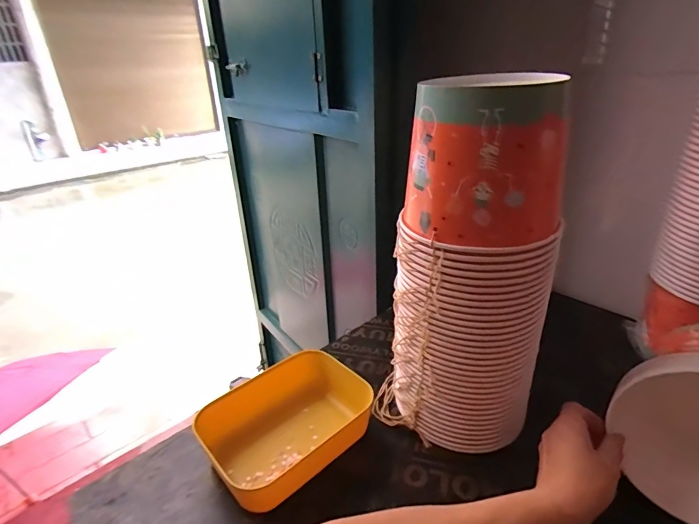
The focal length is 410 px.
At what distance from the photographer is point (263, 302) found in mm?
1425

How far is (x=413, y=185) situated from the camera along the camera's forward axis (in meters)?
0.404

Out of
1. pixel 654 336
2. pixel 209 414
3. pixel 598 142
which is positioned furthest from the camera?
pixel 598 142

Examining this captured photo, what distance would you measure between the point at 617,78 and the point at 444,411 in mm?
923

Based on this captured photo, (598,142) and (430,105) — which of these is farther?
(598,142)

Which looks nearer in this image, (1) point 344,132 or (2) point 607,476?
(2) point 607,476

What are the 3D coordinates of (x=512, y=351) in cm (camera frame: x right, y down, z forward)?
(18.3, 10.1, 45.6)

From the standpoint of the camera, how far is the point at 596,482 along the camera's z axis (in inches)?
13.93

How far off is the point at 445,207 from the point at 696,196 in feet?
1.115

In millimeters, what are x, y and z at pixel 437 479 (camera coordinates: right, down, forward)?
(97, 243, 453)

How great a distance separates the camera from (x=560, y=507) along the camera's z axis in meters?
0.343

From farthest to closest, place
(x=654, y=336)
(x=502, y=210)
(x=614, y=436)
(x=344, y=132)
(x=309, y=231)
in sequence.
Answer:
(x=309, y=231), (x=344, y=132), (x=654, y=336), (x=614, y=436), (x=502, y=210)

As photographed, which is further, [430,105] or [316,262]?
[316,262]

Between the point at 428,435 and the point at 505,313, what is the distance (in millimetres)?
178

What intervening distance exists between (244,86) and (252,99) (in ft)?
0.199

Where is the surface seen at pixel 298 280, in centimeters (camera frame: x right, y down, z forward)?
(-14.2, 5.0, 111.9)

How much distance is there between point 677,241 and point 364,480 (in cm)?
48.0

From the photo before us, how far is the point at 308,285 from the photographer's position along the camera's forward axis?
1047 mm

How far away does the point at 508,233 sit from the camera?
0.361 metres

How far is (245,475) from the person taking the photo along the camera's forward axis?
1.515 ft

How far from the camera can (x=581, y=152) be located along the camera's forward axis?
1.050 m

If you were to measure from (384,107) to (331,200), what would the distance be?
273 mm

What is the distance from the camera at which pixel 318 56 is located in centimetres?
70.9
